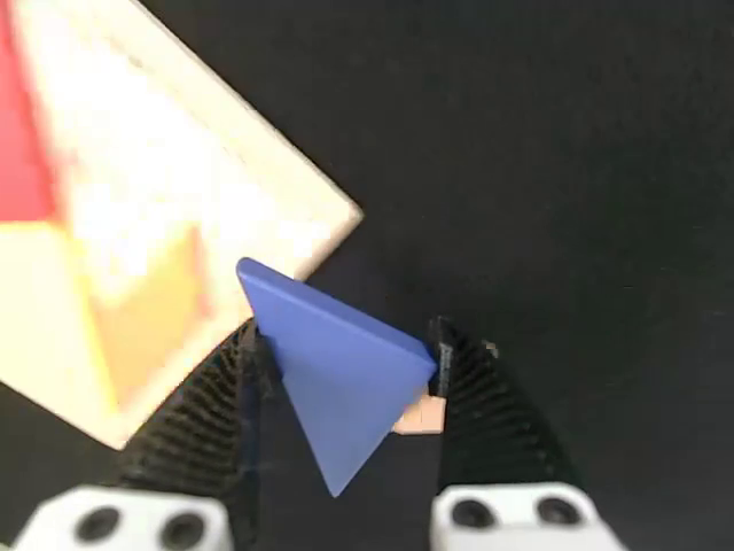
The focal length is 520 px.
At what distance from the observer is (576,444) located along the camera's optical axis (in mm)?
217

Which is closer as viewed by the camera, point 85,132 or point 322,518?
point 85,132

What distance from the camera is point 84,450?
0.188m

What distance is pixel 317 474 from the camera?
0.677 ft

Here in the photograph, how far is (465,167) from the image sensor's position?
16.9 centimetres

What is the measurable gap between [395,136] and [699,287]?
132mm

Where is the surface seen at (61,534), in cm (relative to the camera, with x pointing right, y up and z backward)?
(-4.0, -3.6, -7.0)

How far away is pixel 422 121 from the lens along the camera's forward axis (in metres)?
0.162

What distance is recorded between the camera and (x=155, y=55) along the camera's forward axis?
0.146 meters

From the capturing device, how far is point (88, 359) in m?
0.175

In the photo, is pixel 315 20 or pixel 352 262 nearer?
pixel 315 20

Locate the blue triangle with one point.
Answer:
(333, 402)

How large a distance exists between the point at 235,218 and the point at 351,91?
0.053 meters

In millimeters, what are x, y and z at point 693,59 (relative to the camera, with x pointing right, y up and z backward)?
(106, 67, -166)

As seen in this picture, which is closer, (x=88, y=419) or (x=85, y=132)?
(x=85, y=132)

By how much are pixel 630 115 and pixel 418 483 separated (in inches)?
6.23

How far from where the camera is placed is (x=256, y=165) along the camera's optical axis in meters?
0.159

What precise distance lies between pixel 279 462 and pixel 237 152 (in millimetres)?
119
